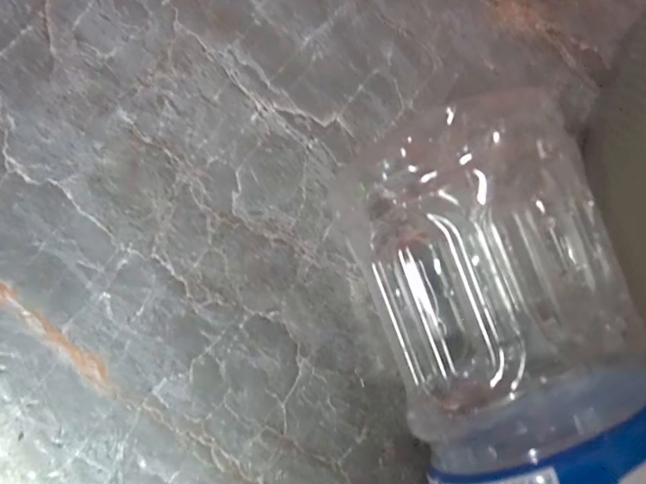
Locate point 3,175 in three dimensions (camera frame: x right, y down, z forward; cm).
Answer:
(-8.7, -1.7, 17.9)

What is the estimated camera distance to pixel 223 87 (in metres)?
0.184

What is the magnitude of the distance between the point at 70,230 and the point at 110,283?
1.8cm

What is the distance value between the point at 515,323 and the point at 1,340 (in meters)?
0.138

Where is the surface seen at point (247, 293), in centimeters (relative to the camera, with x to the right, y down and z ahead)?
(-2.1, 1.4, 17.6)

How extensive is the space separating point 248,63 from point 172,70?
22 mm

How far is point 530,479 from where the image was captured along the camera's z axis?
0.376ft

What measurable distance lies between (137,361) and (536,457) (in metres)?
0.112

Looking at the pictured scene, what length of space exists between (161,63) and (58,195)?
0.047 m

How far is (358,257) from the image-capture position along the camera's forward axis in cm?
17.8

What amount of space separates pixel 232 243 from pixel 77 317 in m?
0.046

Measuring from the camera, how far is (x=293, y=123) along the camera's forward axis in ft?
0.601

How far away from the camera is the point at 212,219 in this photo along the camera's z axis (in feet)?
0.587

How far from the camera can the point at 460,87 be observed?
186mm

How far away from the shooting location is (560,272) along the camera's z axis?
117mm

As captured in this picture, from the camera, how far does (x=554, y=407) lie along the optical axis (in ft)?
0.379

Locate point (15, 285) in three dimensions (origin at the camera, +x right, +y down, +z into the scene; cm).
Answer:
(-8.3, 1.1, 17.5)

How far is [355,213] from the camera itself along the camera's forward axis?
0.180m
